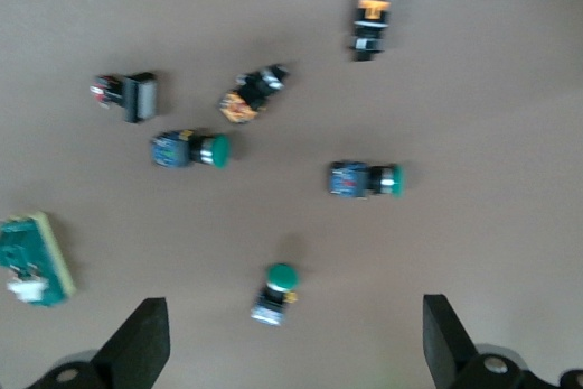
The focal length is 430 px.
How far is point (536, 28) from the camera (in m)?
0.443
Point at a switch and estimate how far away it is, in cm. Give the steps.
Location: (31, 261)
Endpoints: (13, 218), (49, 305)
Apparent size = sqrt((49 - 13)**2 + (305 - 218)**2) = 94 px
Real size ~ 12.1 cm
Distance = focal length * real size / apparent size = 430 * 12.1 / 94 = 55.4 cm
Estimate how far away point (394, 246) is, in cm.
54.0
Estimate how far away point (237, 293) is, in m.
0.572
